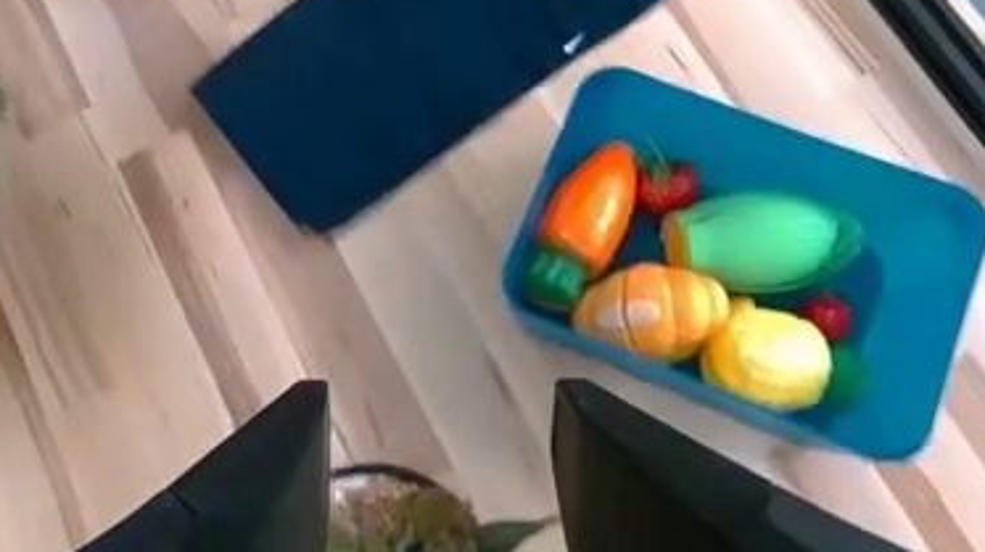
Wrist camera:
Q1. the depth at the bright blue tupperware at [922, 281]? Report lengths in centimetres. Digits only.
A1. 39.3

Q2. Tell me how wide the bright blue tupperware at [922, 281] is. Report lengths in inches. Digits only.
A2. 5.1

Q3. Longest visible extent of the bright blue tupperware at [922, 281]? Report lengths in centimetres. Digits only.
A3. 19.0

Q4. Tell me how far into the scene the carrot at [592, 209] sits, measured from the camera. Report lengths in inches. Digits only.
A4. 16.3

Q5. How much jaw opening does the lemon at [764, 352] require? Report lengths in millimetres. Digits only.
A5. 53

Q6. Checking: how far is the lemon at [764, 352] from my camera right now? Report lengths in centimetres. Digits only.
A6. 37.6

